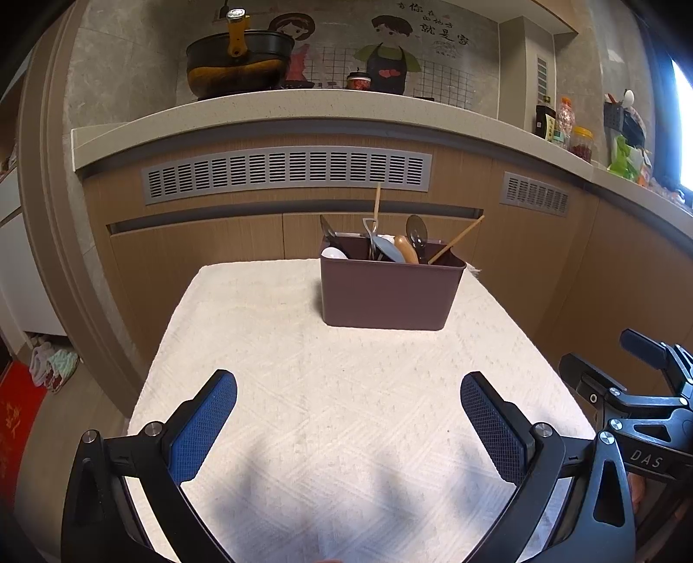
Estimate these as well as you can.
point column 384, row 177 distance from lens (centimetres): 47.6
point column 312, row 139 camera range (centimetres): 42.1
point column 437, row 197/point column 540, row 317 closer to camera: point column 437, row 197
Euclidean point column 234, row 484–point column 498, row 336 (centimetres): 39.5
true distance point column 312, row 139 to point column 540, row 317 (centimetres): 91.8
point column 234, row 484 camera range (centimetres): 17.7
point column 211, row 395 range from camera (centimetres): 8.6
